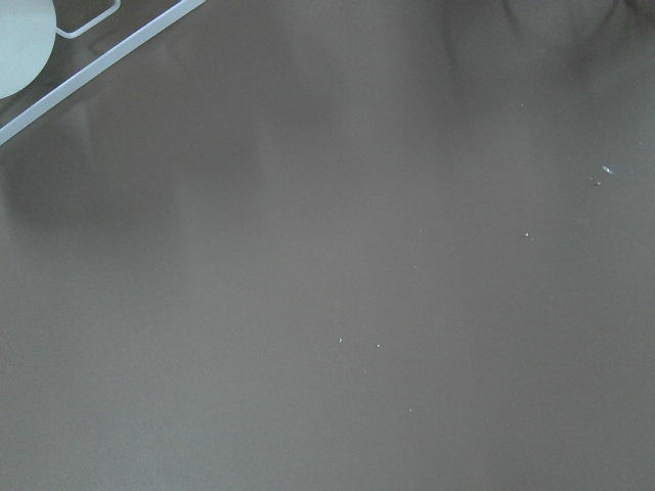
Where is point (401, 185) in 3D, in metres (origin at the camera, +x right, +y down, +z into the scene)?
(0.052, -0.044, 0.335)

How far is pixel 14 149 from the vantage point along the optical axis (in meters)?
0.334

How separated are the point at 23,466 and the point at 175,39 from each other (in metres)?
0.325

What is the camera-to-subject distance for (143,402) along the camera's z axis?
340 mm

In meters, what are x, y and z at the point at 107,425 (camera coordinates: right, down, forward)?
(-0.158, 0.127, 0.341)

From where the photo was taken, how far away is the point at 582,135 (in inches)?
13.14

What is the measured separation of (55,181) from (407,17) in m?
0.272

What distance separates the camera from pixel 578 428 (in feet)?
1.119

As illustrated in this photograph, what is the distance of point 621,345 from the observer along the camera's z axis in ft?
1.113

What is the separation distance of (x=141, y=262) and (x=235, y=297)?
7.1cm

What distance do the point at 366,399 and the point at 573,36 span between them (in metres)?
0.294

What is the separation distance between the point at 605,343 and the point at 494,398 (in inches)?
3.47

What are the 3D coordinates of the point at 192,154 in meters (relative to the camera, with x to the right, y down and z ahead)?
(-0.095, -0.066, 0.334)

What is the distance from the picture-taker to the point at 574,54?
332 millimetres

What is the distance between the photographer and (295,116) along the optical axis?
333mm

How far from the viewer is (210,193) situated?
1.100 feet

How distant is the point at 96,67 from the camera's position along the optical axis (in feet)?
1.070

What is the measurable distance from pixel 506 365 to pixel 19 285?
1.151ft
